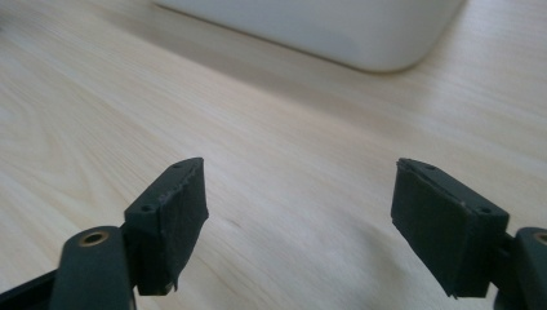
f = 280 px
point <173, 233> distance to camera (mm): 70
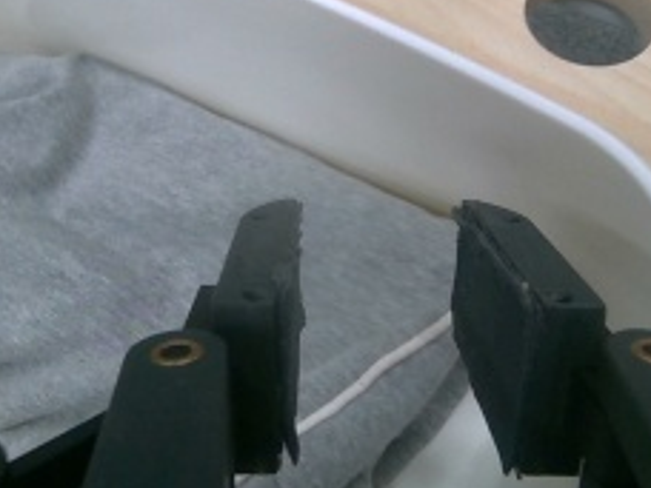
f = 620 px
point <509, 275> distance to camera (mm): 81
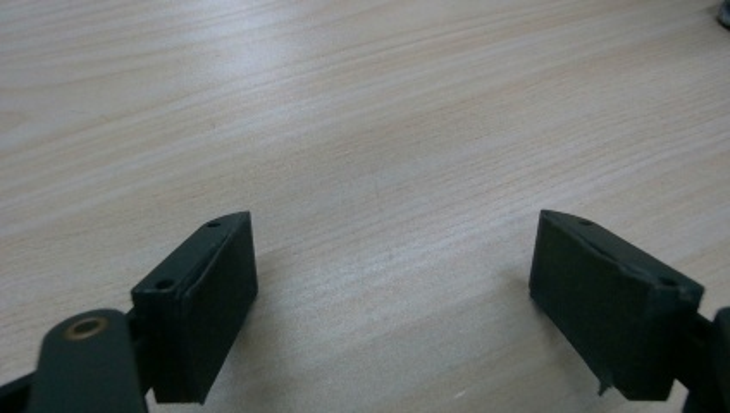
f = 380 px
point <465, 24> distance to camera (mm): 162
